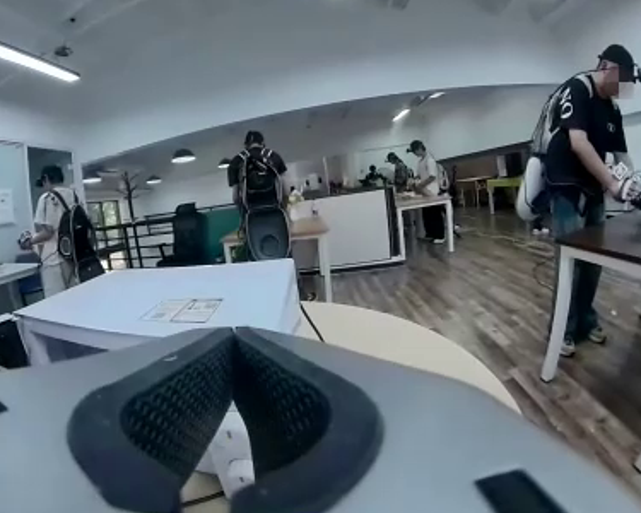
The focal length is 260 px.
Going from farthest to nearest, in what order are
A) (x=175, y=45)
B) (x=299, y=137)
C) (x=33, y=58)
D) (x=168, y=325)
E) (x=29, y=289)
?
(x=299, y=137) > (x=175, y=45) > (x=29, y=289) > (x=33, y=58) > (x=168, y=325)

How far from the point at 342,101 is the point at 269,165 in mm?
1797

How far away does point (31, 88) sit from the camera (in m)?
1.65

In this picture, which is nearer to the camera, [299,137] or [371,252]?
[371,252]

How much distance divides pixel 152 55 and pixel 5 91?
7.721 feet

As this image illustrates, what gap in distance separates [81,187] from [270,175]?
3704 mm

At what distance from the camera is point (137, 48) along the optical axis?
238.9cm

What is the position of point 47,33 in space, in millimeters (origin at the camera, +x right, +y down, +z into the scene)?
(-3238, -2719, 1197)

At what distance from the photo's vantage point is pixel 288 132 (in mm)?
5137

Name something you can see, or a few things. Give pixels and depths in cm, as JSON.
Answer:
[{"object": "microwave", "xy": [171, 313], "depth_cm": 29.8}]

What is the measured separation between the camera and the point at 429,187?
158.22 inches

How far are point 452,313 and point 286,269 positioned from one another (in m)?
2.25

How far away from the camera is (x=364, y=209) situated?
3.33 meters

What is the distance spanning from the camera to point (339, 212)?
10.916 feet

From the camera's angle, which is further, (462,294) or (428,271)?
(428,271)

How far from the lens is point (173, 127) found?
9.516 ft

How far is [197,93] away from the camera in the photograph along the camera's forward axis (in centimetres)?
280.3

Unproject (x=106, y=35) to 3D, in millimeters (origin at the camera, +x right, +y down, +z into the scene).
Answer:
(-2711, -2965, 1824)
